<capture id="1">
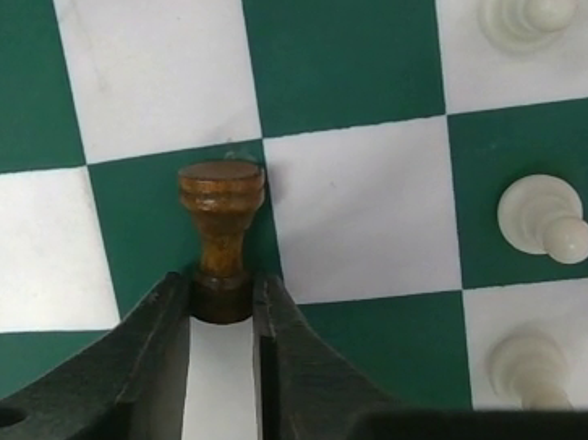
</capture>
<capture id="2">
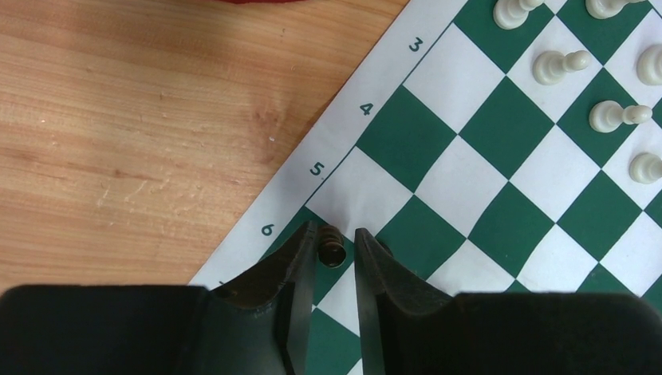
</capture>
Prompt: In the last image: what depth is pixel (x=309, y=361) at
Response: 17.5 cm

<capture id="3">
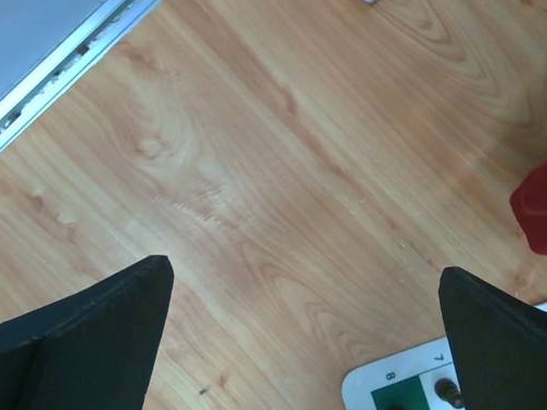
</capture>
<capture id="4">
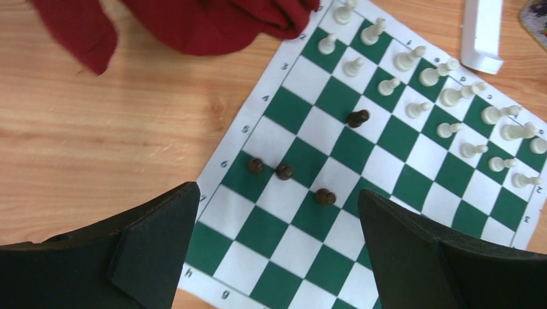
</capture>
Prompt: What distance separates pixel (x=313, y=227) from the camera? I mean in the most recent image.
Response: 26.2 cm

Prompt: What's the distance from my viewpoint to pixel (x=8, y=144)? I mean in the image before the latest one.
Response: 32.8 cm

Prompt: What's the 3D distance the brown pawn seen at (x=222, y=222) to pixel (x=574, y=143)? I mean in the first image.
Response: 7.0 cm

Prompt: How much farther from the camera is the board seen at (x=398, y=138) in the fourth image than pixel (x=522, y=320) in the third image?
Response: 19.1 cm

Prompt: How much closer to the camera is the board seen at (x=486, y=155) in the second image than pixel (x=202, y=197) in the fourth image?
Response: 7.8 cm

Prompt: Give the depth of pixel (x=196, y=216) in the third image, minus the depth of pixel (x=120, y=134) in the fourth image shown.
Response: 8.6 cm

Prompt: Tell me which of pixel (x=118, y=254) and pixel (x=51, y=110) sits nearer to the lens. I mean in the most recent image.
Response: pixel (x=118, y=254)

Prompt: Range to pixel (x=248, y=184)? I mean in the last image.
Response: 25.5 cm

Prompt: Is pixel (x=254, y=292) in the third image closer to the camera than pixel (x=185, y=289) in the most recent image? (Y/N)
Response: N

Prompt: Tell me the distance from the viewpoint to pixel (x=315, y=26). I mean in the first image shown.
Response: 13.6 cm

